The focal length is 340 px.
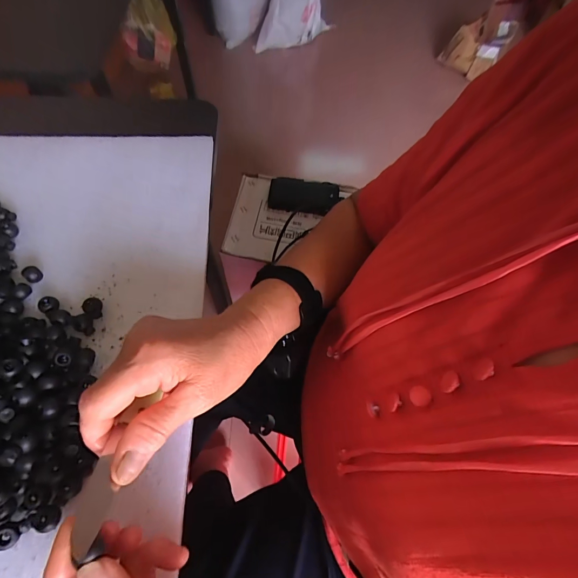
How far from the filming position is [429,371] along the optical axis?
0.689 feet

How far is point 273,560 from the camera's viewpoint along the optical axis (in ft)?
1.27

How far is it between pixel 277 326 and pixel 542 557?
0.20 meters

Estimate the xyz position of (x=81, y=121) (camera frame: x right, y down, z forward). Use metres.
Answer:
(-0.332, -0.268, 0.546)

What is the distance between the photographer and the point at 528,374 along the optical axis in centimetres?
16.8

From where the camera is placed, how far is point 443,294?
0.684ft

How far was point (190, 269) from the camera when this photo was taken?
1.117ft

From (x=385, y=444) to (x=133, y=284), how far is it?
0.841ft

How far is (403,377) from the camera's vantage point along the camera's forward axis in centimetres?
22.5

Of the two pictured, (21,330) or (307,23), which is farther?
(307,23)

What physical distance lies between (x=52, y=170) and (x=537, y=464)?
0.48 m

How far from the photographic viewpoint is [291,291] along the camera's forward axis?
0.30 metres

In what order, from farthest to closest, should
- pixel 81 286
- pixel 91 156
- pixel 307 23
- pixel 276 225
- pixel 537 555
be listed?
pixel 307 23, pixel 276 225, pixel 91 156, pixel 81 286, pixel 537 555

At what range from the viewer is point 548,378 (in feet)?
0.53

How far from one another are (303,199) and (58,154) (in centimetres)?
47.5

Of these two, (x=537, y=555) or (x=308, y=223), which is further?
(x=308, y=223)

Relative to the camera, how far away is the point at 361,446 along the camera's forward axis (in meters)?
0.25

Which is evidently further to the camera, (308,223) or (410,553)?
(308,223)

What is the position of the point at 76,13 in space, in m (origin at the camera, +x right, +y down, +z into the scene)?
(-0.513, -0.667, 0.826)

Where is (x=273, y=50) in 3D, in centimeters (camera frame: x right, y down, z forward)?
(-8.2, -122.7, 175.8)

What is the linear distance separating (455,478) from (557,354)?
82 millimetres

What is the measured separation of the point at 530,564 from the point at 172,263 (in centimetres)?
32.5

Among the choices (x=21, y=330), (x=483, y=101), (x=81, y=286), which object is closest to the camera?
(x=483, y=101)
